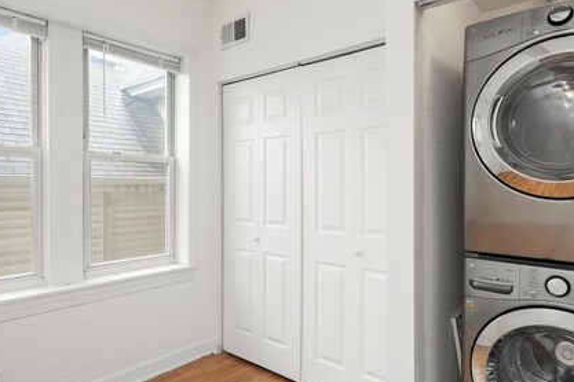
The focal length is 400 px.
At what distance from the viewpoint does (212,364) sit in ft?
9.40

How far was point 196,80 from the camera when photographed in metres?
2.95

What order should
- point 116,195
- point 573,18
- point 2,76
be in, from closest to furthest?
point 573,18, point 2,76, point 116,195

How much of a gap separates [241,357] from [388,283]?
1.70 metres

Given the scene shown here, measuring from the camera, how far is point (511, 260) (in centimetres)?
150

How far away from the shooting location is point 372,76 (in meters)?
2.22

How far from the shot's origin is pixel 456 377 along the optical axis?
199 centimetres

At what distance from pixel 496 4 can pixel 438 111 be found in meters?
1.14

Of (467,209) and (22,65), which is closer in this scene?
(467,209)

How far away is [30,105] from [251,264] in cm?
169

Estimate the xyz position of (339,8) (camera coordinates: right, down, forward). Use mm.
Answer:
(304, -1055, 2300)

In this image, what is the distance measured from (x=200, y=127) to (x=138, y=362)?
1671 mm

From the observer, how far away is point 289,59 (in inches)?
99.9

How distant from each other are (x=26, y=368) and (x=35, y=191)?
96cm

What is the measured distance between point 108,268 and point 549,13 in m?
2.68

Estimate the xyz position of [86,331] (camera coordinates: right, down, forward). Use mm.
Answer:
(-1194, 839, 2380)

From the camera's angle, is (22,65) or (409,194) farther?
(22,65)

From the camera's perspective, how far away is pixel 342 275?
237 centimetres

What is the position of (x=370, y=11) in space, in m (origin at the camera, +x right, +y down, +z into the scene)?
(0.46, -0.98, 2.17)

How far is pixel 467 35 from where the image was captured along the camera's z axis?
1582 millimetres

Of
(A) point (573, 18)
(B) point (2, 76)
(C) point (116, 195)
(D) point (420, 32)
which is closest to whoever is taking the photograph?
(A) point (573, 18)

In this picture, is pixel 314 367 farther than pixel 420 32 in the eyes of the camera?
Yes

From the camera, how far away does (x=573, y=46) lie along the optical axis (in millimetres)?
1331
